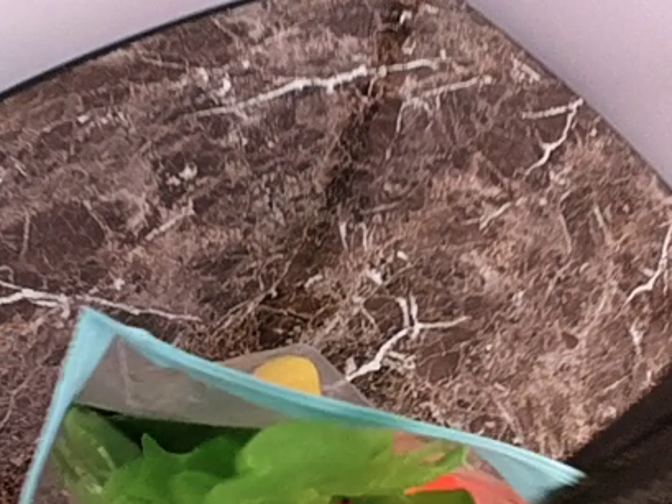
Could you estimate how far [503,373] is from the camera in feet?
1.299

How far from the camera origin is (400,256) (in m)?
0.430

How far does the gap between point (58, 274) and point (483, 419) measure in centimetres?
31.3

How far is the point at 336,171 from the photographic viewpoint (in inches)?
18.15

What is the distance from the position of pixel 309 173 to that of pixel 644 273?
1.088 feet

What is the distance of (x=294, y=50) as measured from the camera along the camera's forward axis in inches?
21.07

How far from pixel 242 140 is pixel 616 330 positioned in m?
0.357

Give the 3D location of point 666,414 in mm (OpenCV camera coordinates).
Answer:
(61, 28, 88)

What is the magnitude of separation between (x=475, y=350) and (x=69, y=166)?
13.43 inches

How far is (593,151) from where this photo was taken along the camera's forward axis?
1.863ft

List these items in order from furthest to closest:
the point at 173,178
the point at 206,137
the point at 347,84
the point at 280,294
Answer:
the point at 347,84
the point at 206,137
the point at 173,178
the point at 280,294

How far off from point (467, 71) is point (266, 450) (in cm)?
56.6

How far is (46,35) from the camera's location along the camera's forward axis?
0.448 meters

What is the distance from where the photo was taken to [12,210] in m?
0.375

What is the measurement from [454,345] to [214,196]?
0.210 m

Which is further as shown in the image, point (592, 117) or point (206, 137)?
point (592, 117)

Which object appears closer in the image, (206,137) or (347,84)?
(206,137)

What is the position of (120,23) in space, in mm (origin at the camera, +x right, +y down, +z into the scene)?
(-211, -231, 504)

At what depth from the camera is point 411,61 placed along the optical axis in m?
0.569

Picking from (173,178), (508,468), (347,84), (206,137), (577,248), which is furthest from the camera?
(347,84)

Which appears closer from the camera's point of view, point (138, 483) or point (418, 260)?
point (138, 483)

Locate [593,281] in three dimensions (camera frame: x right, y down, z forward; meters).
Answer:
(0.230, 0.023, 0.466)

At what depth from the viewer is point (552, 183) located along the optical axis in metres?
0.521
